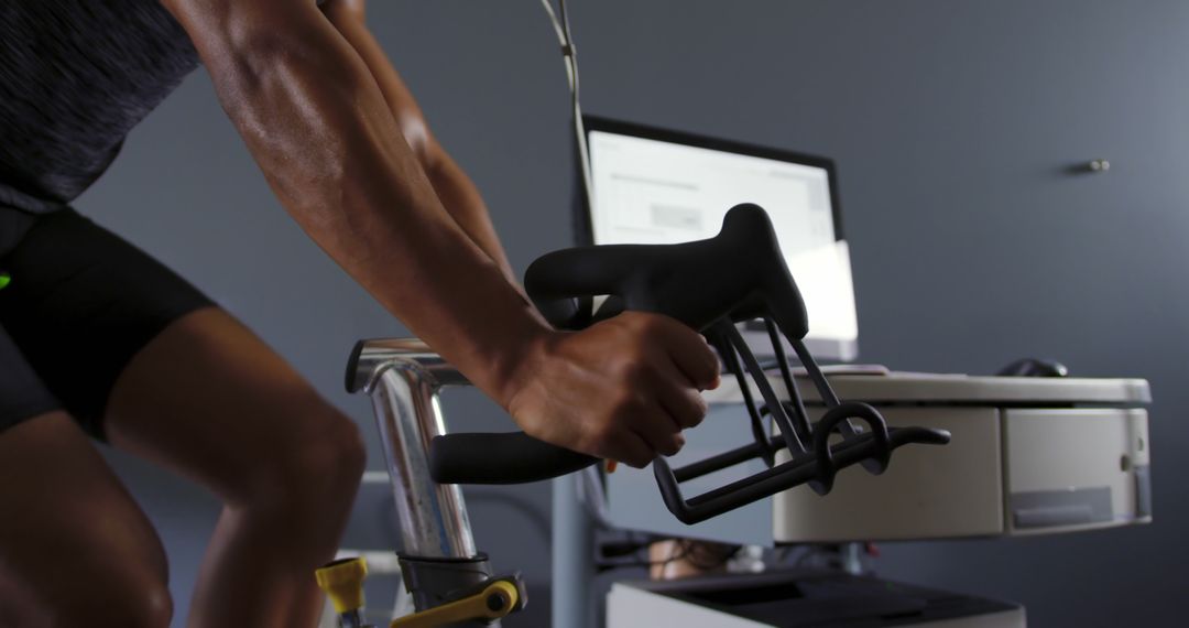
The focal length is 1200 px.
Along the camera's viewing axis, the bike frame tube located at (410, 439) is 77.5cm out.
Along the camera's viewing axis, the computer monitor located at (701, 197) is 165.1cm out.
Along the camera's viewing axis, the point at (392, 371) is 77.3cm out.
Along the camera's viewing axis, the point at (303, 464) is 95.9cm out.
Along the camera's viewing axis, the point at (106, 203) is 174.7cm out.
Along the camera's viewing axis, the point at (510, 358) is 60.2cm out.
